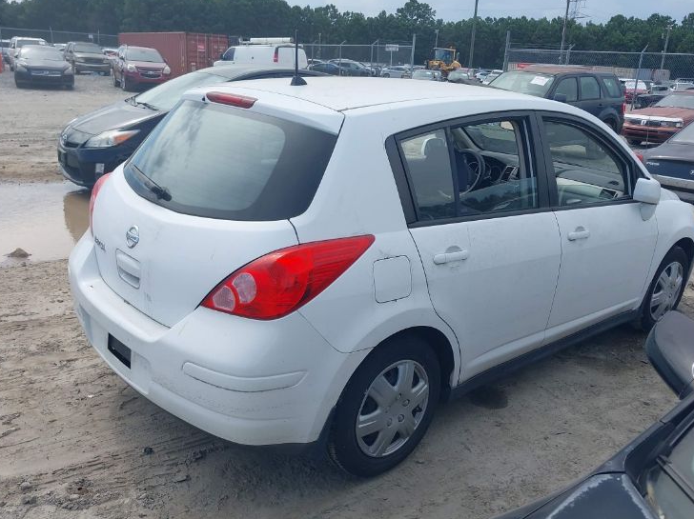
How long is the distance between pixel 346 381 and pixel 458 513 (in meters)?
0.83

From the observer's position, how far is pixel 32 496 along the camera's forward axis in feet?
9.73

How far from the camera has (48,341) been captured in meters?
4.40

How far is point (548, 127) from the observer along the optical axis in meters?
3.91

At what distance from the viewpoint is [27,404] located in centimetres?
366

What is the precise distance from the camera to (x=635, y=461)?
5.72 feet

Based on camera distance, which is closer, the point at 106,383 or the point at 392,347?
the point at 392,347

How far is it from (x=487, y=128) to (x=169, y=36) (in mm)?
33949

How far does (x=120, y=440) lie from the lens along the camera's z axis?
11.1ft

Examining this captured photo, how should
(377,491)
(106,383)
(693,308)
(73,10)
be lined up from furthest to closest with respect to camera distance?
(73,10) > (693,308) > (106,383) > (377,491)

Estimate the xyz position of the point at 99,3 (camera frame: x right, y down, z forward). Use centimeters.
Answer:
(-2900, -3006, 7933)

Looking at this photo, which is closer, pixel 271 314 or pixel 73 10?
pixel 271 314

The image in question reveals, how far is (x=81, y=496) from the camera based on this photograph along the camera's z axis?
2.98 metres

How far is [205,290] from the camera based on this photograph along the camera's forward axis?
2.70m

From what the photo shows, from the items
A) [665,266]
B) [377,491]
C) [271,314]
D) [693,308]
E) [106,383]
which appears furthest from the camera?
[693,308]

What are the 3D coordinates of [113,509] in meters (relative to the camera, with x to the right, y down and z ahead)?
(-1.02, 1.10, 2.91)

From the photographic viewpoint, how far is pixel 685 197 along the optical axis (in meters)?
7.28

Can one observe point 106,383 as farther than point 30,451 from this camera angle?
Yes

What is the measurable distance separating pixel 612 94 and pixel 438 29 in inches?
2425

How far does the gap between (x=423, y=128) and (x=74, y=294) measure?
1.96 meters

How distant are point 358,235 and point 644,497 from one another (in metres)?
1.55

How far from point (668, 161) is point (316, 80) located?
5.37 metres

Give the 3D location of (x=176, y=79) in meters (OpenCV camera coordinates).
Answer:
(-2.29, -2.43, 9.08)
